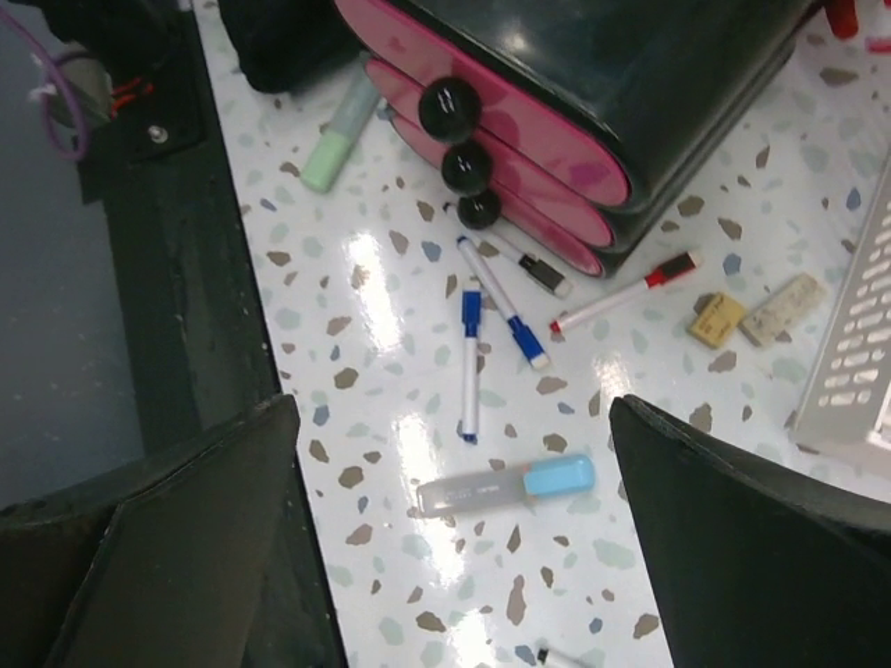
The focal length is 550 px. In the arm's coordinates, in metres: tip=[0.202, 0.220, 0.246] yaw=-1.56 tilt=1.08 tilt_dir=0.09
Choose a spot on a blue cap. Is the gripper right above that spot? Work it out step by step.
Blue cap: at (563, 475)
Where the gripper would land: (505, 434)
Offset right in the image ≈ 0.038 m
Offset up in the image ≈ -0.025 m
Image right, in the arm's axes = (cos(yaw), sin(yaw)) = (cos(-1.56), sin(-1.56)) = (0.011, -1.000)
Image up, in the arm's axes = (-sin(yaw), cos(yaw)) = (1.000, 0.011)
Move = offset right × image right + offset up × image up = 0.038 × (0.011, -1.000) + (-0.025) × (1.000, 0.011) = (-0.025, -0.038) m
Target = tip + move = (0.202, 0.220) + (-0.025, -0.038) = (0.177, 0.182) m
Distance to move = √((-0.025)² + (-0.038)²) = 0.045 m
Lined up (within 0.02 m)? 0.045 ≥ 0.02, so no
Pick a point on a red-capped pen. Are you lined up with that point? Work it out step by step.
Red-capped pen: at (627, 292)
Where the gripper would land: (505, 434)
Offset right in the image ≈ 0.085 m
Offset up in the image ≈ 0.096 m
Image right, in the arm's axes = (cos(yaw), sin(yaw)) = (cos(-1.56), sin(-1.56)) = (0.011, -1.000)
Image up, in the arm's axes = (-sin(yaw), cos(yaw)) = (1.000, 0.011)
Move = offset right × image right + offset up × image up = 0.085 × (0.011, -1.000) + 0.096 × (1.000, 0.011) = (0.097, -0.084) m
Target = tip + move = (0.202, 0.220) + (0.097, -0.084) = (0.299, 0.136) m
Distance to move = √(0.097² + (-0.084)²) = 0.128 m
Lined up (within 0.02 m)? 0.128 ≥ 0.02, so no
